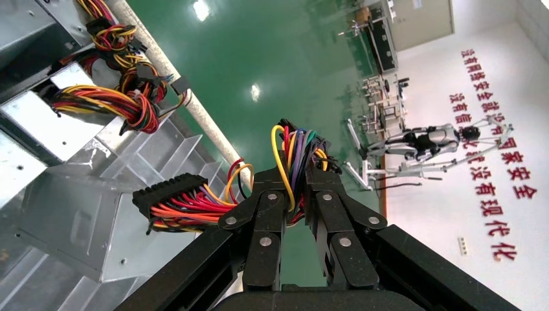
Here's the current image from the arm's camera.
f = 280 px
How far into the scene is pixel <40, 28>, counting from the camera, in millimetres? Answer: 256 millimetres.
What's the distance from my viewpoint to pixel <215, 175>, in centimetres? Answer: 56.0 centimetres.
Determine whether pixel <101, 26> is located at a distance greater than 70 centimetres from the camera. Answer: Nope.
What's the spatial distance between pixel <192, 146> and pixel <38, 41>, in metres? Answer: 0.285 metres.
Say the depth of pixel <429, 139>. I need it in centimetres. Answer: 379.1 centimetres.
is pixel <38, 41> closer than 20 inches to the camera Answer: Yep.
